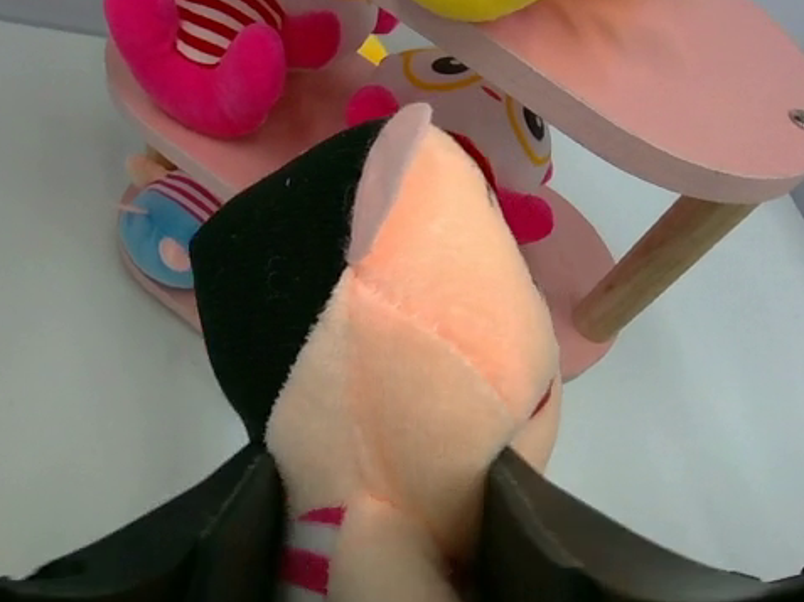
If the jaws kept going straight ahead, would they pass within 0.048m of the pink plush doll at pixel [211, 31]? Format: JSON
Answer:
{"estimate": false}
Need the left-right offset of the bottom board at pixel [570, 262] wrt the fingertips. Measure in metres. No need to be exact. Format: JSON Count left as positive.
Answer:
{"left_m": -0.13}
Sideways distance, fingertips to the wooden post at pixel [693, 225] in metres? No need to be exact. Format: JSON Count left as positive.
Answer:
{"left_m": -0.16}
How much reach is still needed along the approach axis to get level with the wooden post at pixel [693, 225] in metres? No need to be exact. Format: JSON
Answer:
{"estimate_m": 0.18}
